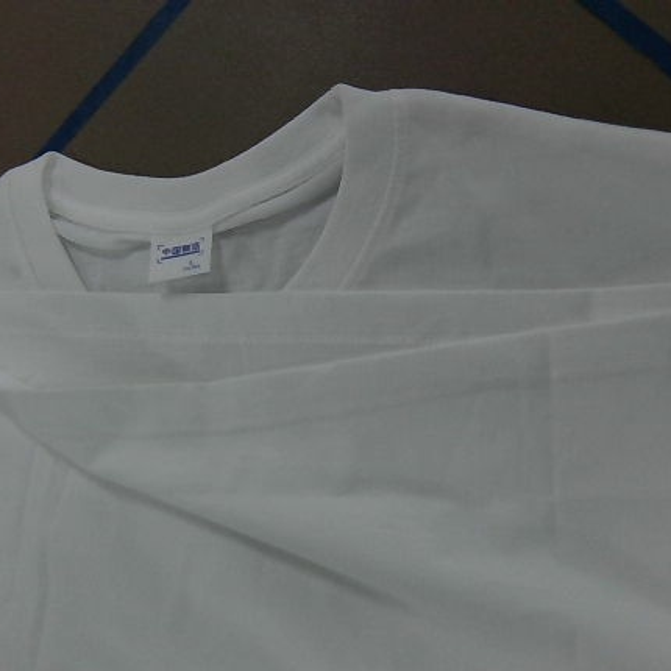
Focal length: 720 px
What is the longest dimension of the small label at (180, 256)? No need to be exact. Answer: 3 centimetres.
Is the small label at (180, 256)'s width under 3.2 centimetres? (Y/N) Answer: Y.
